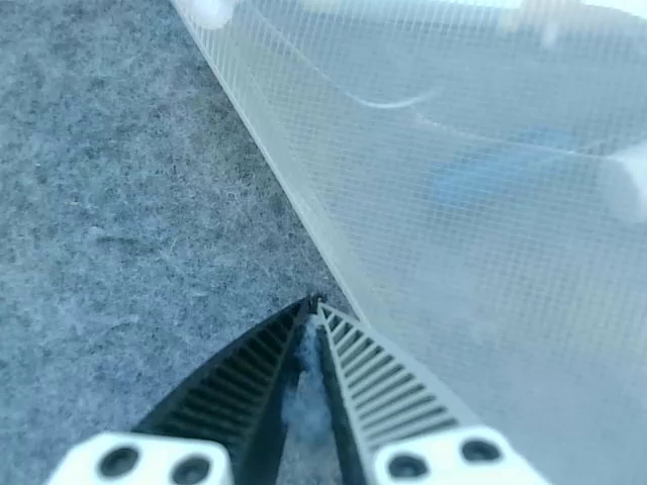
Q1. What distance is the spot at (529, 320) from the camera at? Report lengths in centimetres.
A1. 13.7 cm.

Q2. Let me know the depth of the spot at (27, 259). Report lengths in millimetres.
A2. 165 mm.

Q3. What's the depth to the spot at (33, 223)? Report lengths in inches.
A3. 6.5 in.

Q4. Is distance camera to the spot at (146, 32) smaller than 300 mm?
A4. Yes.

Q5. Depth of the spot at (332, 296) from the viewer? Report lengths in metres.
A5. 0.151 m.

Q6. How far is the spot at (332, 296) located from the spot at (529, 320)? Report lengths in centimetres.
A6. 6.0 cm.

